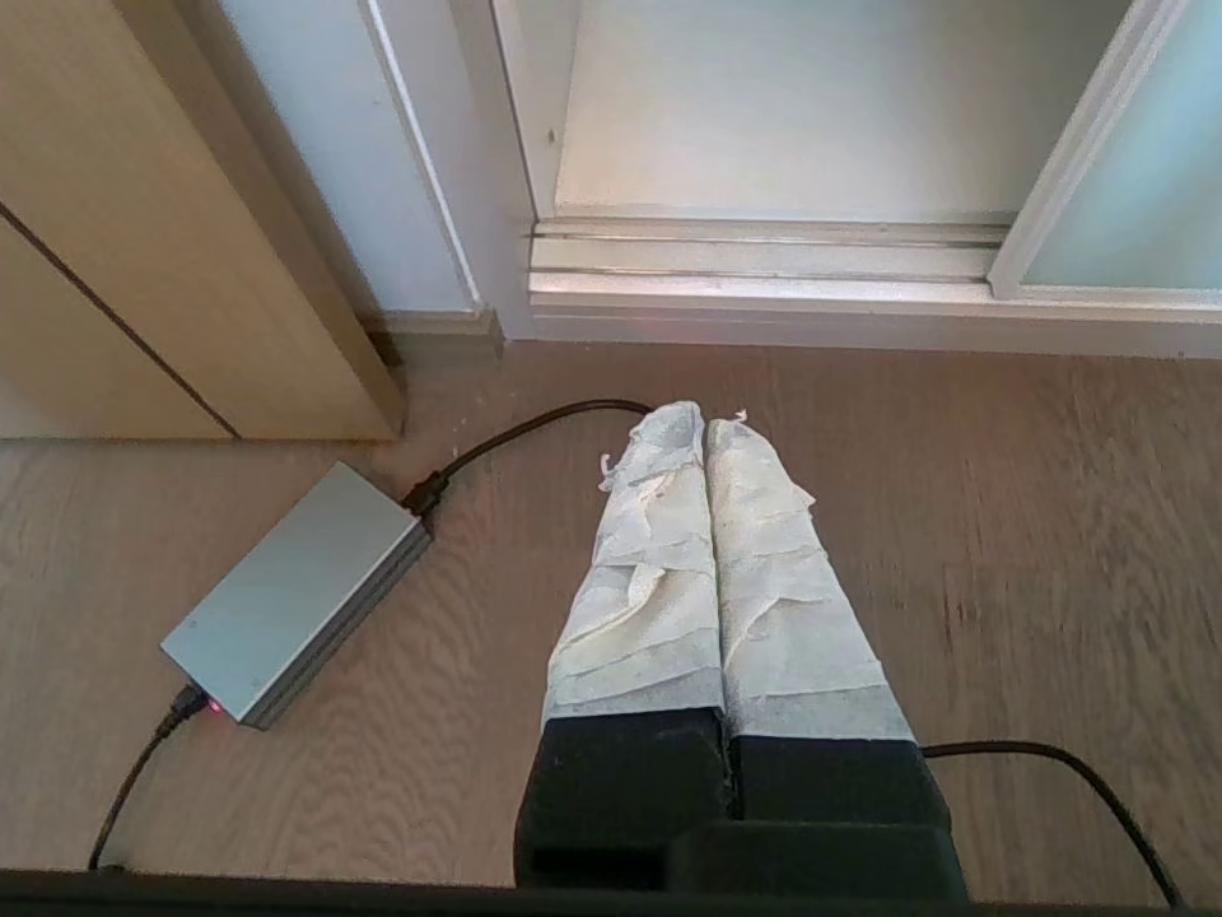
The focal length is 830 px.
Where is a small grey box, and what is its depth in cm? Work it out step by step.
Pixel: (274, 619)
Edge pixels: (207, 692), (390, 500)
Size in pixels = √((390 − 207)² + (692 − 500)²) = 265 px
Real size ≈ 20.6 cm
Depth = focal length × real size / size in pixels = 830 × 20.6 / 265 = 64.5 cm
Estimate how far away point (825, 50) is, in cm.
90.5
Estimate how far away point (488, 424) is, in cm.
81.3
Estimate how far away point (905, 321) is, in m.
0.800
